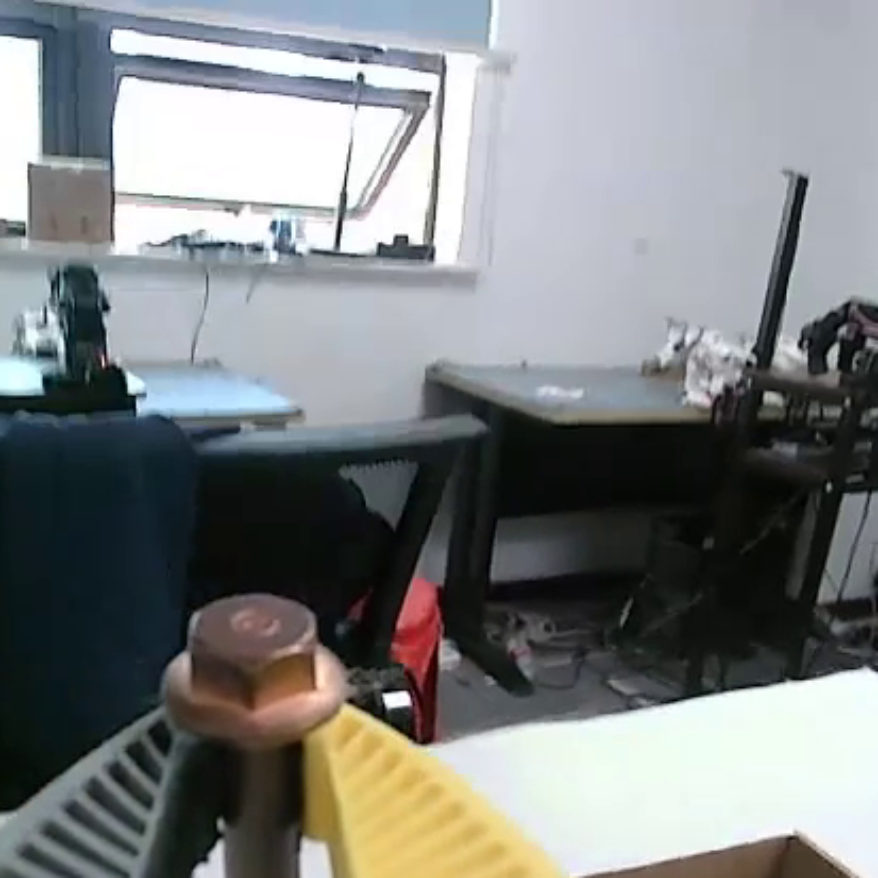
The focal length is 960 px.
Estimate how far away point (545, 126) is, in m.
2.434
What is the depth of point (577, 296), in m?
2.616
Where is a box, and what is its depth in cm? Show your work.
Position in the image: (66, 190)
Opposite edges: (68, 242), (72, 159)
Size in the image = √((72 − 68)² + (242 − 159)²) = 83 px
True size ≈ 18.3 cm
Distance from the camera = focal length × true size / size in the image = 960 × 18.3 / 83 = 211.7 cm
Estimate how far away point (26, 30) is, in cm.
216.7
